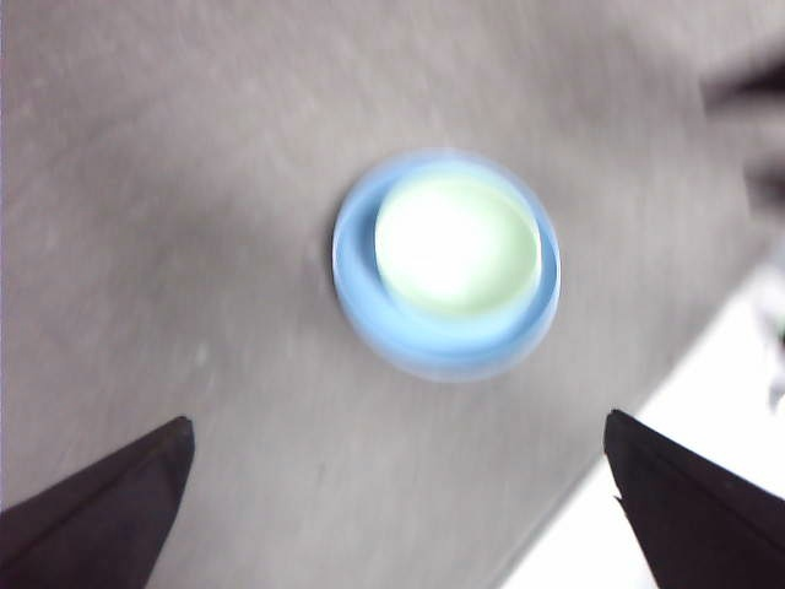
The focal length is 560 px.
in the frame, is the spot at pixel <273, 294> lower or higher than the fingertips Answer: In the frame, the spot at pixel <273, 294> appears higher than the fingertips.
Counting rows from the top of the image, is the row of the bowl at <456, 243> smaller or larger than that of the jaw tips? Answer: The row number is smaller for the bowl at <456, 243>.
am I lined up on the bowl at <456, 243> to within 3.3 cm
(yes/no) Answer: no
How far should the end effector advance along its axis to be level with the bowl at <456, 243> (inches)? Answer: It's 15.2 in.
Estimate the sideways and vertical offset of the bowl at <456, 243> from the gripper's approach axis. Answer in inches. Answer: Go 1.9 in to the right and 2.5 in down.
